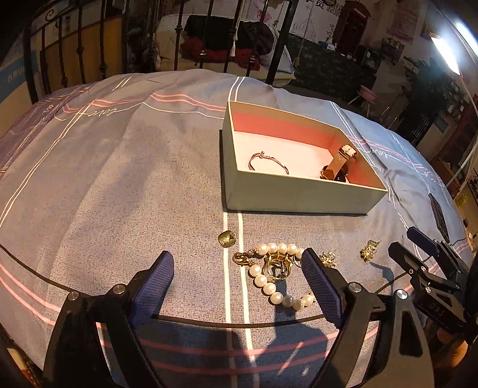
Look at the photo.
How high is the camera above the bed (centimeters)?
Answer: 13.9
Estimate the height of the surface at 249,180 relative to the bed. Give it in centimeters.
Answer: 4.1
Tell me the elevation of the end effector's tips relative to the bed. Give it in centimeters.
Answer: 1.7
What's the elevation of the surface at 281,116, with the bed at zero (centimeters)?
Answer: 3.6
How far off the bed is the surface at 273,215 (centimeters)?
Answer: 0.0
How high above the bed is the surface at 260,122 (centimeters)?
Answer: 2.0
